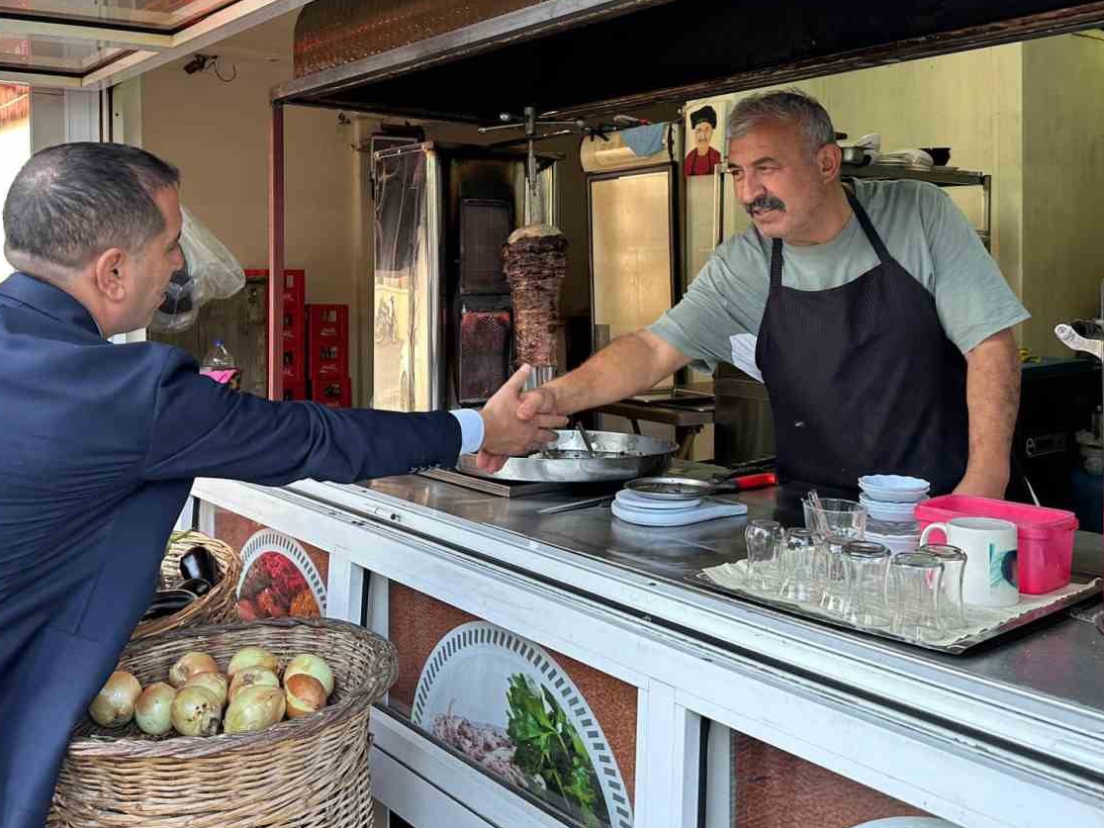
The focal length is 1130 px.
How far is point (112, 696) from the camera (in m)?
1.842
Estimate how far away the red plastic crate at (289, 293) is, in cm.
673.8
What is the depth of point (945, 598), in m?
1.526
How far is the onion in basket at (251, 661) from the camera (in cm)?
191.9
